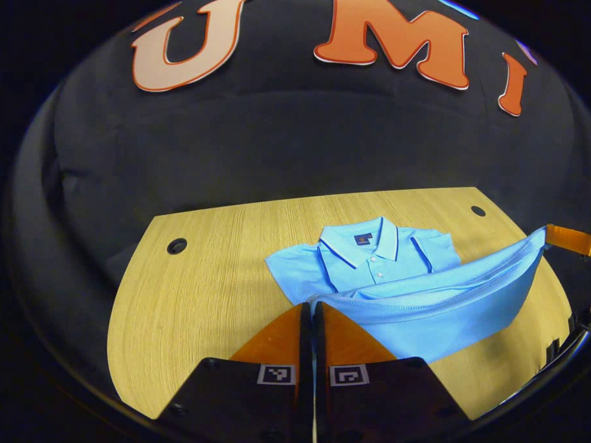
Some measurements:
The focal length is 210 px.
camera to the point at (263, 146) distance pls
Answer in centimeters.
Maybe 43.9 centimeters.

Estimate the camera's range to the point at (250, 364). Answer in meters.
The point at (250, 364) sits about 0.064 meters away.

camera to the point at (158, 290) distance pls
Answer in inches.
About 13.4 inches.

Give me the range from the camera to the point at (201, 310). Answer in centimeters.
That's 30.9 centimeters.

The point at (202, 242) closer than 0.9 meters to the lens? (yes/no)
yes

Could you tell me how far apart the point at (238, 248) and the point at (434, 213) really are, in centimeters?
Around 51.3 centimeters, point to point.

